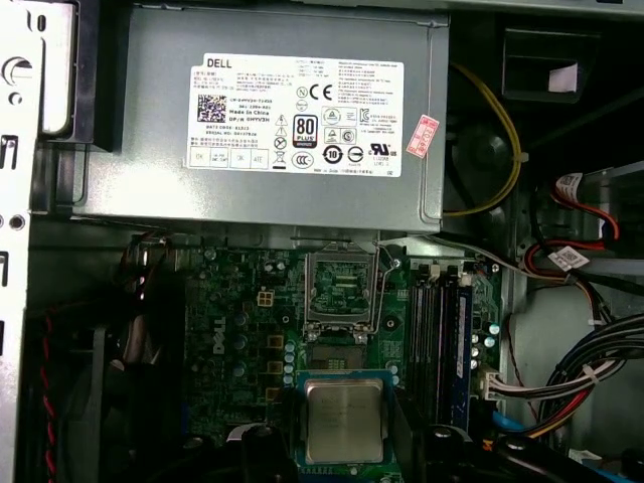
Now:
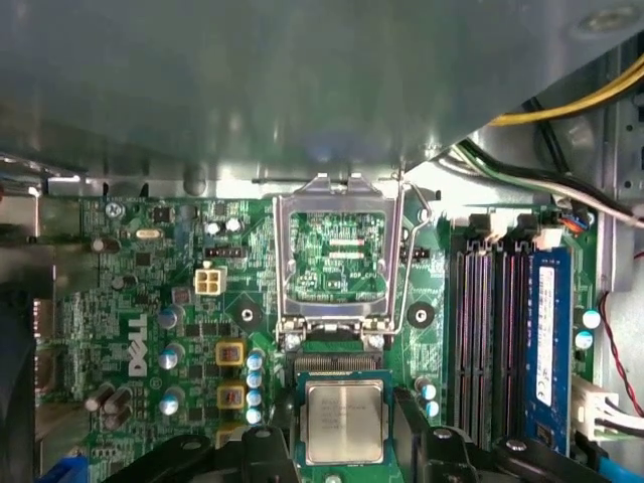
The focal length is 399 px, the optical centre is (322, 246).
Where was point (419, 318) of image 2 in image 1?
[389, 325]
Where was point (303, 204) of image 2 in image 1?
[322, 257]
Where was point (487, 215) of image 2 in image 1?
[428, 266]
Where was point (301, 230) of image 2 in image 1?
[319, 269]
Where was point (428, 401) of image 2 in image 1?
[392, 375]
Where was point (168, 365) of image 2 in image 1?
[237, 348]
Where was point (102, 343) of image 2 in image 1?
[198, 333]
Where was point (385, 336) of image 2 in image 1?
[368, 335]
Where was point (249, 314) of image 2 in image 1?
[286, 319]
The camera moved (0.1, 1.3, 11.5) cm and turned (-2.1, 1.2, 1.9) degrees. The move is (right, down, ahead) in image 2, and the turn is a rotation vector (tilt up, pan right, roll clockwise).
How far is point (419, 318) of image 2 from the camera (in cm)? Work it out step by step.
Match in image 1: (389, 325)
Lens distortion: small
Corrected for the turn = (389, 325) rotated by (2.1, -1.2, -1.9) degrees = (382, 308)
Parallax in x = 382 - 419 = -37 px
Pixels from centre = 382 - 322 = 60 px
Depth = (focal length · move right - pixels from centre · move ahead) / parallax = (399 · 0.1 - 60 · 11.5) / (-37) = (39.9 - 690) / (-37) = -650.1 / (-37) = 17.6 cm
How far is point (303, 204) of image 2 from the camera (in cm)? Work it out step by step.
Match in image 1: (322, 257)
Lens distortion: small
Corrected for the turn = (322, 257) rotated by (2.1, -1.2, -1.9) degrees = (314, 243)
Parallax in y = 243 - 204 = 39 px
Pixels from centre = 243 - 246 = -3 px
Depth = (focal length · move down - pixels from centre · move ahead) / parallax = (399 · 1.3 - (-3) · 11.5) / 39 = (518.7 - (-34.5)) / 39 = 553.2 / 39 = 14.2 cm
